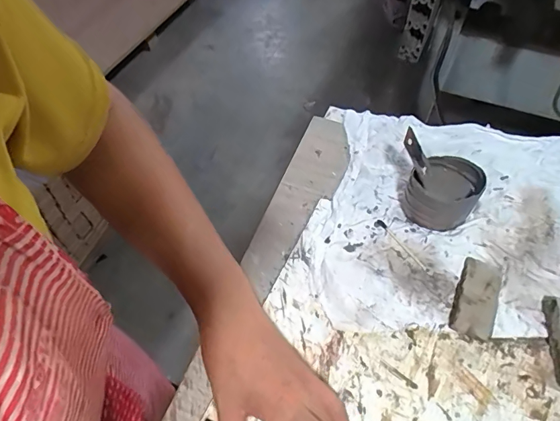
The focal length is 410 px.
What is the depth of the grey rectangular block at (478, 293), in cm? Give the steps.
Opposite edges: (485, 262), (467, 336)
Real span ≈ 6.5 cm
Span in pixels = √((485 − 467)² + (336 − 262)²) = 76 px
Depth = focal length × real span ÷ span in pixels = 410 × 6.5 ÷ 76 = 35.1 cm
